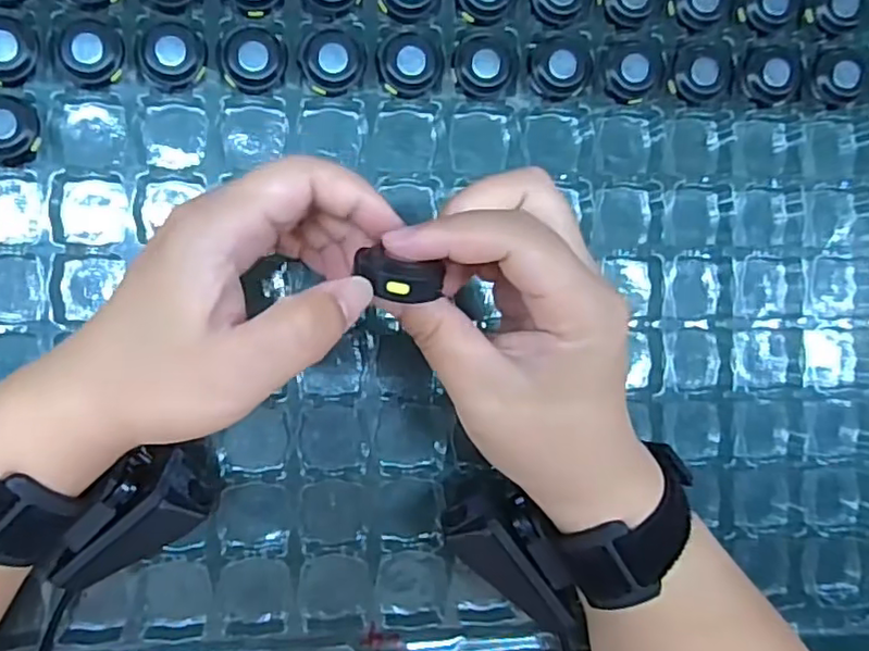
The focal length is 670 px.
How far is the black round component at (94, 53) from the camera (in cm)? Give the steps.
Opposite edges: (89, 18), (89, 88)
Actual size ≈ 3.2 cm
Size in the image = 88 - 18 = 70 px
Depth = focal length * actual size / size in the image = 670 * 3.2 / 70 = 30.6 cm
